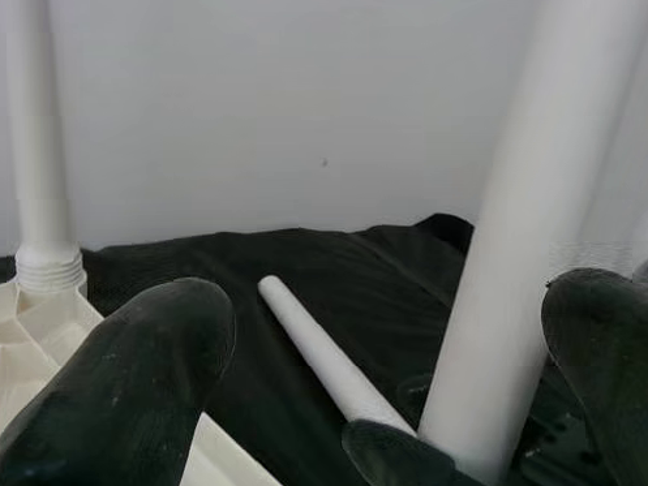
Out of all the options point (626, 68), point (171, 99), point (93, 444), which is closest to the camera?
point (93, 444)

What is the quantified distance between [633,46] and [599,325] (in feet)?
0.358

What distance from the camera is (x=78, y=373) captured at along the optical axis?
0.212 feet

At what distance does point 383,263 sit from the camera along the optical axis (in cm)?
63.8

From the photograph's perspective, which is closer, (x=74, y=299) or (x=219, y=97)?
(x=74, y=299)

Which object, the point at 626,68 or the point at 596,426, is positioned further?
the point at 626,68

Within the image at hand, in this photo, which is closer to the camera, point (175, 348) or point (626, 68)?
point (175, 348)

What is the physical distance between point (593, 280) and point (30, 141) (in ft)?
1.210

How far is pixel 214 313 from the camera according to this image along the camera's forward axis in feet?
0.298

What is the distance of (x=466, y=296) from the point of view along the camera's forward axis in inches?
7.17

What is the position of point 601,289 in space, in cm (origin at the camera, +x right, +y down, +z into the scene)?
(4.7, 0.8, 8.8)

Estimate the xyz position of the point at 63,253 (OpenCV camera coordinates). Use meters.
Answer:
(-0.185, 0.008, 0.383)

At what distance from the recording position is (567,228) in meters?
0.166

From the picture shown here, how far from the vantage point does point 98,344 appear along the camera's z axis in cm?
7.0

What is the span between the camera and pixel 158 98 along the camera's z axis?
52.4 cm

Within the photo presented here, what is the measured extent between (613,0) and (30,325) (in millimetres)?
379

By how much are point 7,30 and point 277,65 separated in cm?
28.0

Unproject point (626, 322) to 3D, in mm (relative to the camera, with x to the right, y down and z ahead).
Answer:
(45, 12, 77)

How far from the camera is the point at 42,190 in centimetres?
37.2

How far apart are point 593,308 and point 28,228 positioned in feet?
1.271

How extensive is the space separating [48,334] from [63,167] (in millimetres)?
117

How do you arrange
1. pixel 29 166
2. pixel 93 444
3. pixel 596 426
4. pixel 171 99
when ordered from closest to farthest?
pixel 93 444, pixel 596 426, pixel 29 166, pixel 171 99

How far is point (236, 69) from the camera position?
548 mm
